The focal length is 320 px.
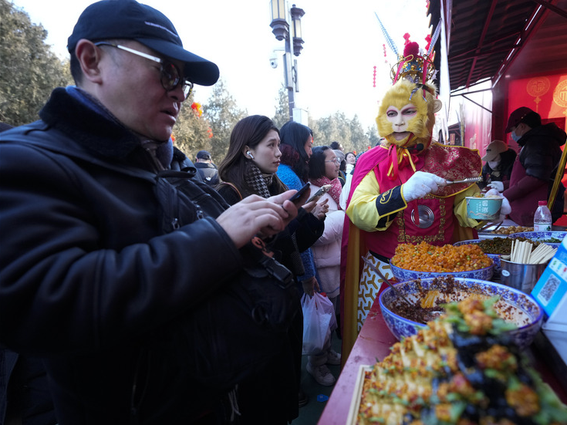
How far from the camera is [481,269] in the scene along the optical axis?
1.44 m

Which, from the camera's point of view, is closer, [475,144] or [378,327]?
[378,327]

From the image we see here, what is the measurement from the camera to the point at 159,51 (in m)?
1.08

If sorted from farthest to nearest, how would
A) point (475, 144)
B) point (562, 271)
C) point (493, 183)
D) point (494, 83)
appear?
point (475, 144) > point (494, 83) > point (493, 183) > point (562, 271)

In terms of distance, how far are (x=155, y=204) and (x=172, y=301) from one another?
1.27ft

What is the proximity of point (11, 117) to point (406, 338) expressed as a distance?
1653cm

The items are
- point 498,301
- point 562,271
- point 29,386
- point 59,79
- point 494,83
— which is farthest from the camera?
point 59,79

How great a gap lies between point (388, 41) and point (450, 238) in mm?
1923

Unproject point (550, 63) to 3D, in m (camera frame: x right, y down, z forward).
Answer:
(4.75, -2.66, 5.30)

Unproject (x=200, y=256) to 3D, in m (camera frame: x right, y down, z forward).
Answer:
(-0.22, 0.12, 0.88)

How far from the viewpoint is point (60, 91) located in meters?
1.03

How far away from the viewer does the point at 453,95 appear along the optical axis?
730 cm

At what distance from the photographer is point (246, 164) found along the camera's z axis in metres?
2.60

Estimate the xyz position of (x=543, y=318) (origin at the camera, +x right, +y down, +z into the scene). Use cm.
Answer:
(86, 35, 99)

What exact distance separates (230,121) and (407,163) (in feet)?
90.1

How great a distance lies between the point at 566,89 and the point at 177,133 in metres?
21.4

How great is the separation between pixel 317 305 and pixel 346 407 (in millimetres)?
2122

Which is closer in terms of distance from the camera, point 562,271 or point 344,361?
point 562,271

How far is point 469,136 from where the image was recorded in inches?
424

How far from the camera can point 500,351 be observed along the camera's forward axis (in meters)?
0.57

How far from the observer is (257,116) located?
2.68 meters

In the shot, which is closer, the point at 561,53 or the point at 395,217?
the point at 395,217

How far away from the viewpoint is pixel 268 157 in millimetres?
2607
